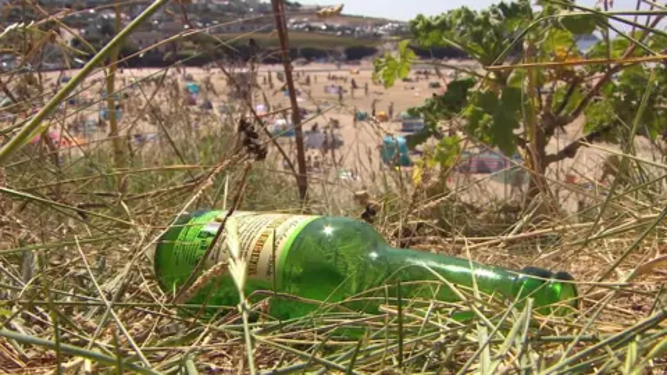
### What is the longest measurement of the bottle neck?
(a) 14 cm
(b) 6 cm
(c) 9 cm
c

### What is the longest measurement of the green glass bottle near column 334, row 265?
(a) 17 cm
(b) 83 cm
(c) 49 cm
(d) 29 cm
d

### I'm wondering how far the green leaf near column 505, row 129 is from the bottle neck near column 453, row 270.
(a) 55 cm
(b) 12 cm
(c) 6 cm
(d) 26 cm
a

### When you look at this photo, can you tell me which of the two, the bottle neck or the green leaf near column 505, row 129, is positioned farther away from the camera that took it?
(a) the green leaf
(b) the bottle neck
a

